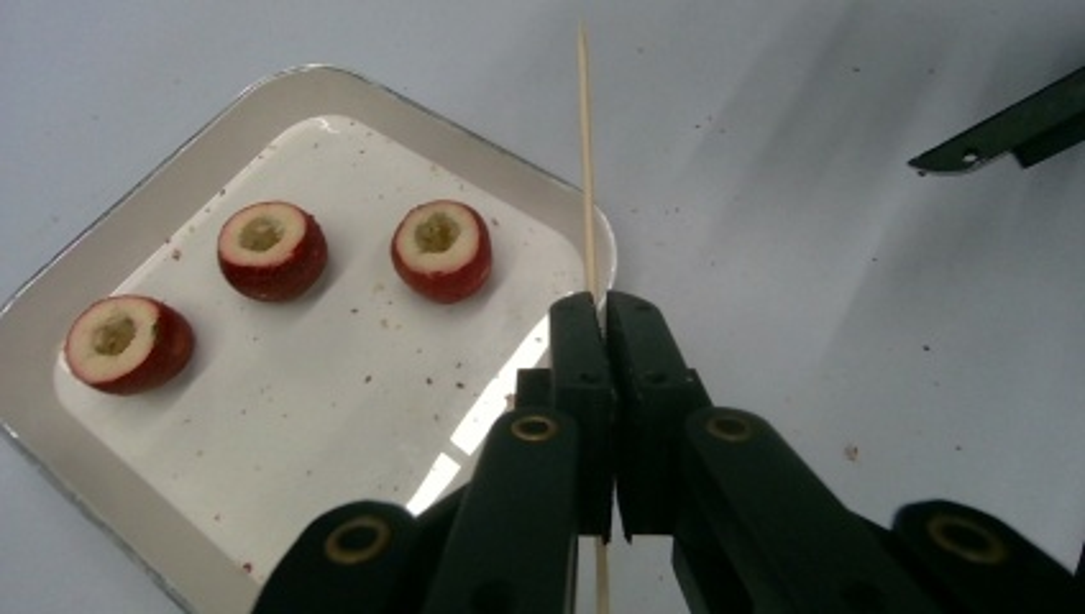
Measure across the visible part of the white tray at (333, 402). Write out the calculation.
True size ≈ 15.1 cm
Opposite edges: (95, 516), (500, 151)
Apparent size = √((500 - 95)² + (516 - 151)²) = 545 px
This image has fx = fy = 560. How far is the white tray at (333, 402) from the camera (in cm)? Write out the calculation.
Depth = focal length · true size / apparent size = 560 · 15.1 / 545 = 15.5 cm
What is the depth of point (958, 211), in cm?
18.7
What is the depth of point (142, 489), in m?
0.156
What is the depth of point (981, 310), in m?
0.172
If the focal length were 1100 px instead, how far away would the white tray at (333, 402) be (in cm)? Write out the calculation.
Depth = focal length · true size / apparent size = 1100 · 15.1 / 545 = 30.5 cm
